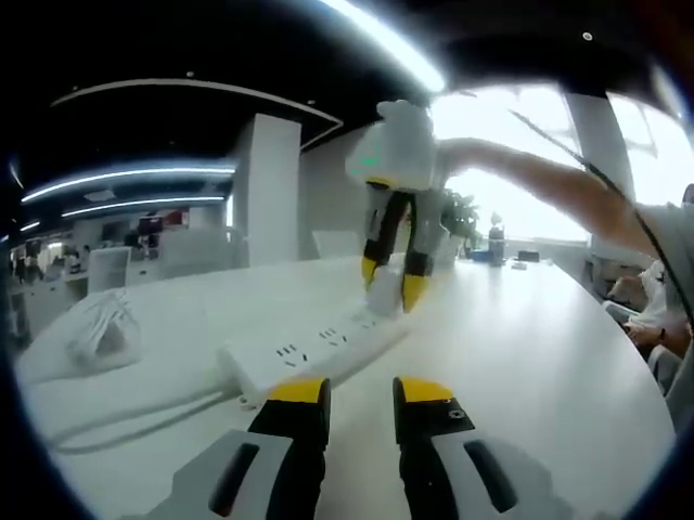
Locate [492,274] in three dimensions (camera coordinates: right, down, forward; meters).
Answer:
(0.435, 0.013, 0.644)

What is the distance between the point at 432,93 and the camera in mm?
1991

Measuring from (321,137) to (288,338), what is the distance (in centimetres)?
349.6

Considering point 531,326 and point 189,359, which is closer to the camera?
point 189,359

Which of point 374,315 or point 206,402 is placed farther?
point 374,315

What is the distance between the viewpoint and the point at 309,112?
2445mm

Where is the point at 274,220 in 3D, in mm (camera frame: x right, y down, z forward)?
(-971, -596, 2564)

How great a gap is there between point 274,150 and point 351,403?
116.34 inches

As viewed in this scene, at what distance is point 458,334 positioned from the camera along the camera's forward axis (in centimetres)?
24.9

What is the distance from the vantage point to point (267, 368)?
143mm

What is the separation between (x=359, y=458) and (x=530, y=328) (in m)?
0.274

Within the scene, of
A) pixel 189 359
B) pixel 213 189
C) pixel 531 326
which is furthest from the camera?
pixel 213 189

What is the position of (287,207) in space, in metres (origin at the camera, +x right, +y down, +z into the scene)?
(-0.849, -0.780, 2.675)

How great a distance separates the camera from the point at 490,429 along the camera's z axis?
0.331 ft

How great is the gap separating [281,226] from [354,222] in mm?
931

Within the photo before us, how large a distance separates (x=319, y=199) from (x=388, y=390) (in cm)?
336.2

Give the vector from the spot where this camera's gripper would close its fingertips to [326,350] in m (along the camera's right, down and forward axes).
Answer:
(-0.022, 0.015, 0.055)

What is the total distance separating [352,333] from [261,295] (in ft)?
0.879

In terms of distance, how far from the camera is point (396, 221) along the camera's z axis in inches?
9.54

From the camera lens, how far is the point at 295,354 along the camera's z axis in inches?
6.49

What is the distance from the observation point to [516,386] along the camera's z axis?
0.136 m

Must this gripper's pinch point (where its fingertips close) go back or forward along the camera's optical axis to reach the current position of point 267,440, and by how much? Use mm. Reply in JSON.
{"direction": "back", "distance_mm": 71}

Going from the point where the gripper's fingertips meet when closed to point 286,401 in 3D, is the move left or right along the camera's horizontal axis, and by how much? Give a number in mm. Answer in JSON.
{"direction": "left", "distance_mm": 25}

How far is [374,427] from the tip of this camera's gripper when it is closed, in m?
0.049

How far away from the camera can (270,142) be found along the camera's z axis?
7.746 ft

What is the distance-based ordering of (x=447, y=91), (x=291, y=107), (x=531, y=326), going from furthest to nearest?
(x=291, y=107), (x=447, y=91), (x=531, y=326)
